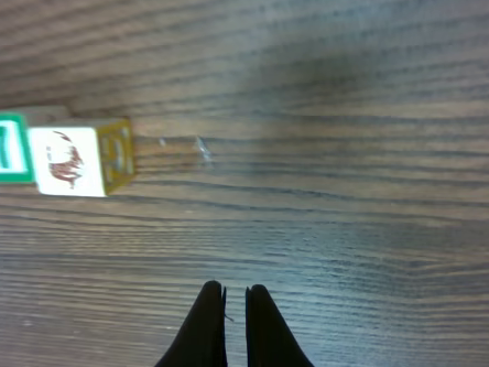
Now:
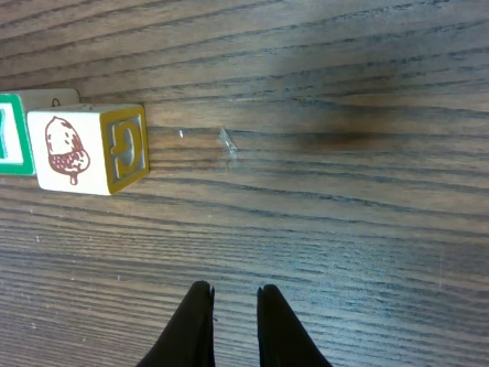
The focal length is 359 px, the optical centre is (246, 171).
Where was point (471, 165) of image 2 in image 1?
[398, 161]
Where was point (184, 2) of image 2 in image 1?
[162, 32]
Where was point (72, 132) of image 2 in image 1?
[70, 144]
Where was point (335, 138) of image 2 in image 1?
[291, 142]
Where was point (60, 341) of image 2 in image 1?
[53, 335]
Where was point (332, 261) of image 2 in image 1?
[293, 245]
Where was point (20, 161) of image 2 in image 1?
[22, 170]
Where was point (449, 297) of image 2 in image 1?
[389, 268]
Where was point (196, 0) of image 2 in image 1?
[172, 30]
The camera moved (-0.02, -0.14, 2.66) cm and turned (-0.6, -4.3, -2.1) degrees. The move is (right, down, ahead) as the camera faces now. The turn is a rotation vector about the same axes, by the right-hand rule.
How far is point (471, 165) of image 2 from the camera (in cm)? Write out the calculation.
In image 1: (398, 161)
Lens distortion: small
Without the rotation = (398, 161) rotated by (0.6, 4.3, 2.1) degrees = (431, 163)
Parallax in x = 431 - 471 = -40 px
Pixels from centre = 431 - 246 = 185 px
Depth = (focal length · move right - pixels from centre · move ahead) / parallax = (359 · (-0.02) - 185 · 2.66) / (-40) = (-7.18 - 492.1) / (-40) = -499.28 / (-40) = 12.5 cm
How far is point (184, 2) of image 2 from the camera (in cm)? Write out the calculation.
In image 1: (162, 32)
Lens distortion: small
Without the rotation = (162, 32) rotated by (0.6, 4.3, 2.1) degrees = (195, 27)
Parallax in y = 27 - 2 = 25 px
Pixels from centre = 27 - 171 = -144 px
Depth = (focal length · move down - pixels from centre · move ahead) / parallax = (359 · (-0.14) - (-144) · 2.66) / 25 = (-50.26 - (-383.04)) / 25 = 332.78 / 25 = 13.3 cm
